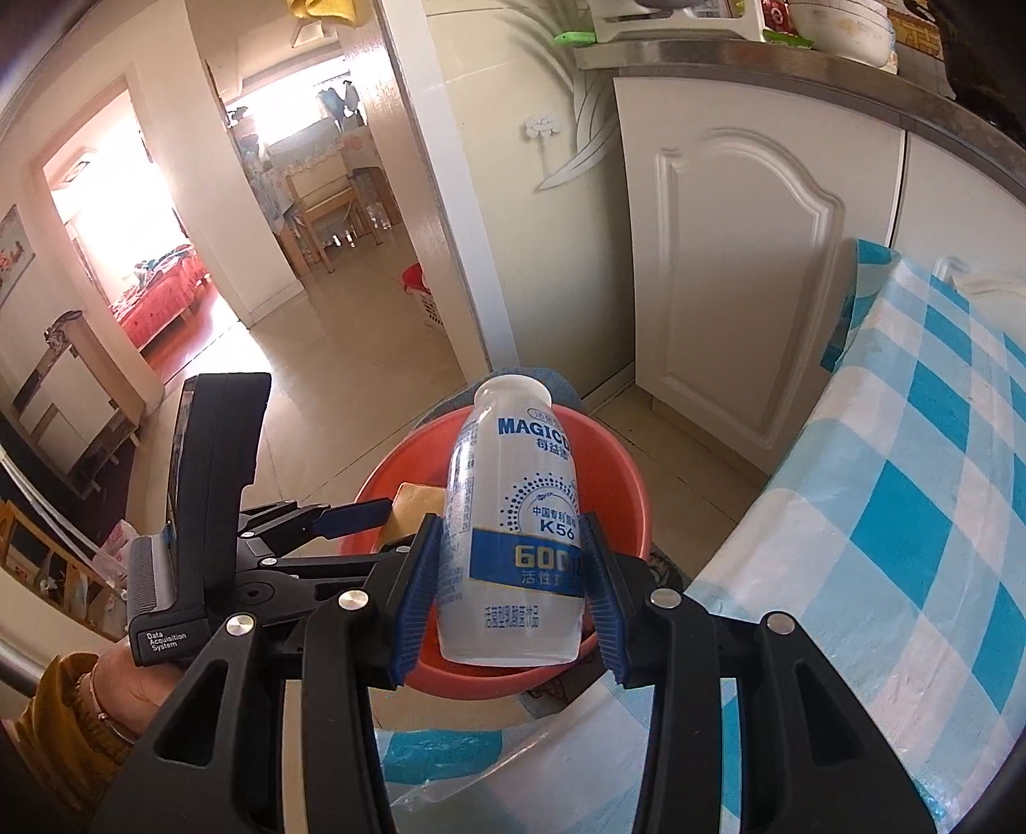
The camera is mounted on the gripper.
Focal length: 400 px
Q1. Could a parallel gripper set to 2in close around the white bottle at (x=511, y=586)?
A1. yes

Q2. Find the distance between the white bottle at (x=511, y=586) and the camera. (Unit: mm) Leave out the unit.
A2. 93

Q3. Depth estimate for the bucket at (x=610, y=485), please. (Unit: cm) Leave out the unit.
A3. 29.0

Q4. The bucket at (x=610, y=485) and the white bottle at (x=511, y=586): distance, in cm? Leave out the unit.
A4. 21.0

